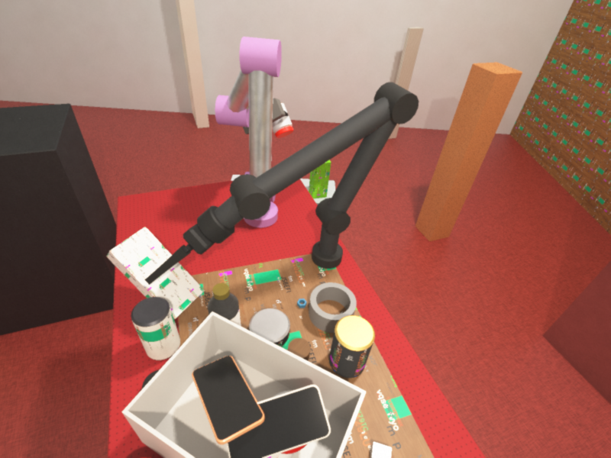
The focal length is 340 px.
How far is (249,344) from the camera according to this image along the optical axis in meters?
0.62

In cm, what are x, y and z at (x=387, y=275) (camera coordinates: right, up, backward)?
(51.1, -28.7, -214.1)

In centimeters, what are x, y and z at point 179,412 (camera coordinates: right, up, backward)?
(-22.3, -32.3, -60.6)

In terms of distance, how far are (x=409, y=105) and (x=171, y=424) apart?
72.6 cm

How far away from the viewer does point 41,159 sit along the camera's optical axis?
124.8cm

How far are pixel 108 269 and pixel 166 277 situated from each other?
115.3 cm

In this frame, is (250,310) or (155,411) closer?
(155,411)

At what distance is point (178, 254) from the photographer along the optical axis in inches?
24.98

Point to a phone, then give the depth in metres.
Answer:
[284,425], 0.506 metres

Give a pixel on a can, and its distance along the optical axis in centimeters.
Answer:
(350,346), 60.8 centimeters

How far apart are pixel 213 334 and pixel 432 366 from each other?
1.39 m

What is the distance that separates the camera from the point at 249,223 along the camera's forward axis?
100.0 centimetres

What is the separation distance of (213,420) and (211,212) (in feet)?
1.14

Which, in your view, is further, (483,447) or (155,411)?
(483,447)

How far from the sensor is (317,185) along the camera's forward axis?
1614 millimetres

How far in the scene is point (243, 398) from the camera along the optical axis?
0.53 metres

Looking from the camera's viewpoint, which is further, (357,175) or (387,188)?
(387,188)

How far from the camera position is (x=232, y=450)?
19.55 inches

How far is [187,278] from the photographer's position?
0.74 meters
